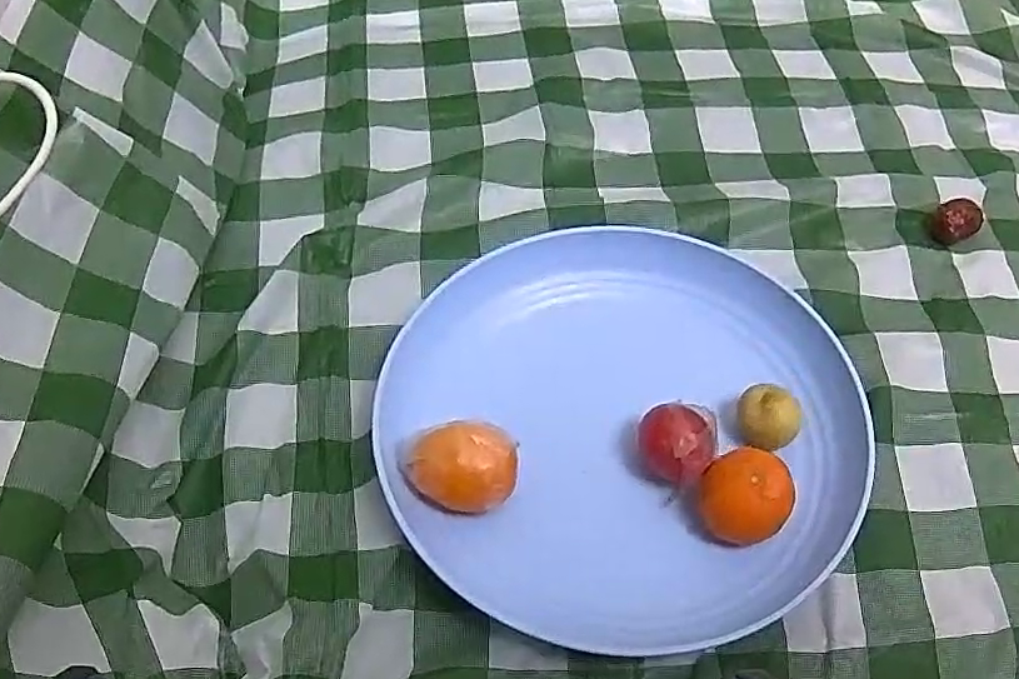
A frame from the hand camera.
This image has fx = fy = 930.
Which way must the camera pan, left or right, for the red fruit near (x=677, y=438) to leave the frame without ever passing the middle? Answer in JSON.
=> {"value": "left"}
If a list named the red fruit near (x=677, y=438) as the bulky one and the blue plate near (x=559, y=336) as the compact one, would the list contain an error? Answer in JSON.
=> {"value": "yes"}
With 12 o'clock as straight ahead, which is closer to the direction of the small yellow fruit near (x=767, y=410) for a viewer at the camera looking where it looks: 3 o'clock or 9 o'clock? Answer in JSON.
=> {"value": "3 o'clock"}
